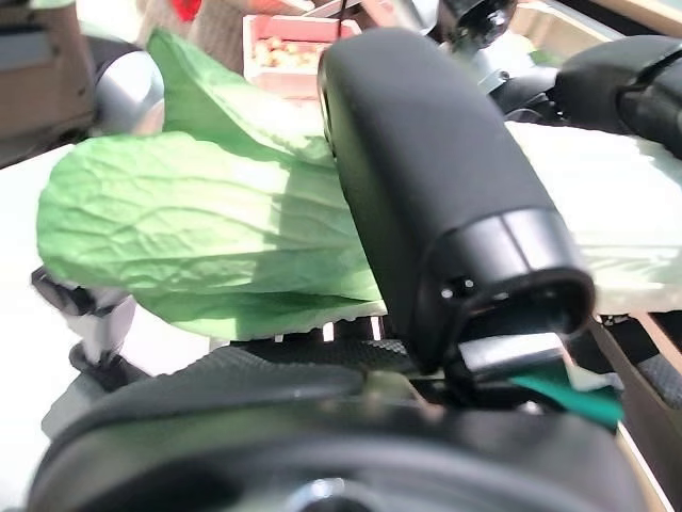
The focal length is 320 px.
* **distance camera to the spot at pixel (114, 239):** 9.2 cm.
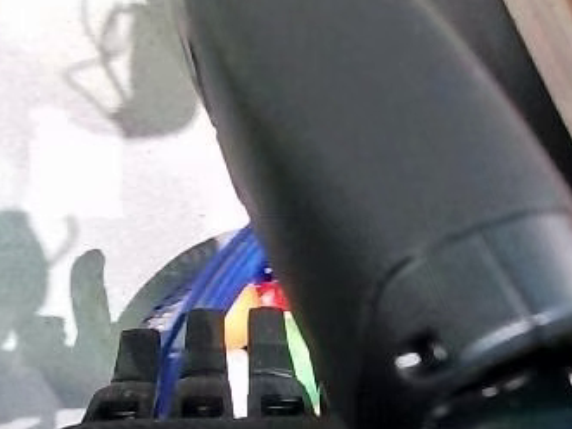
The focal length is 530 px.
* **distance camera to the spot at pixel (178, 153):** 57.5 cm.
